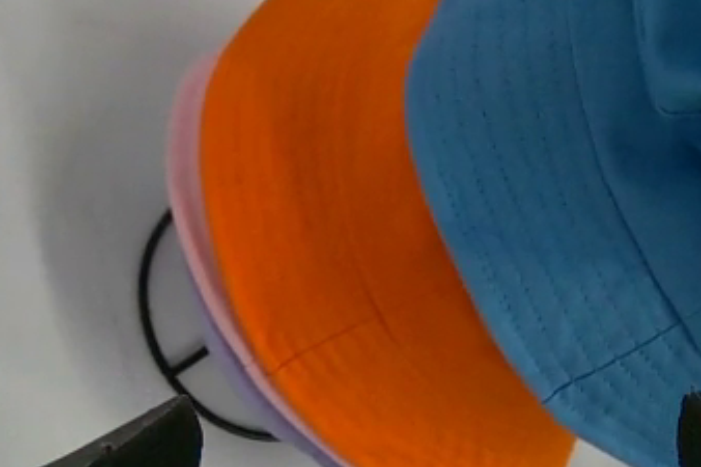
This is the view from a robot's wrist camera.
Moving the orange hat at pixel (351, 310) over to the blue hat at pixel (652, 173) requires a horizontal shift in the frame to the right.
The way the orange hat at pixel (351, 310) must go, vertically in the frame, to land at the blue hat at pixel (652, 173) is up.
